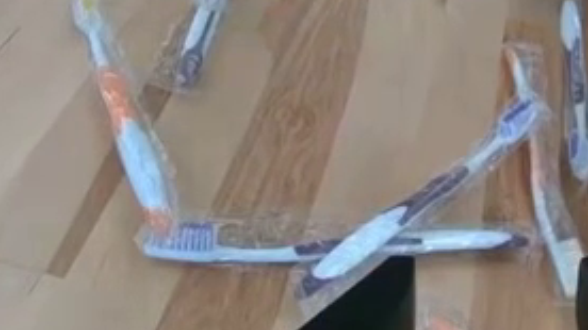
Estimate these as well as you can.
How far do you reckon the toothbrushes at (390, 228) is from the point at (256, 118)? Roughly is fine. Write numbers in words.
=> ten centimetres
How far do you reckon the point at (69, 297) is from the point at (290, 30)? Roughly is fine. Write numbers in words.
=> twenty-one centimetres
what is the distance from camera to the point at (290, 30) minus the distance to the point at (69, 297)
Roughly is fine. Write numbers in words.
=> twelve centimetres
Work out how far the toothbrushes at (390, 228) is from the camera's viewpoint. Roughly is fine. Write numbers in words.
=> thirty-three centimetres
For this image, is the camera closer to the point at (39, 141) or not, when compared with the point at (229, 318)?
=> nope
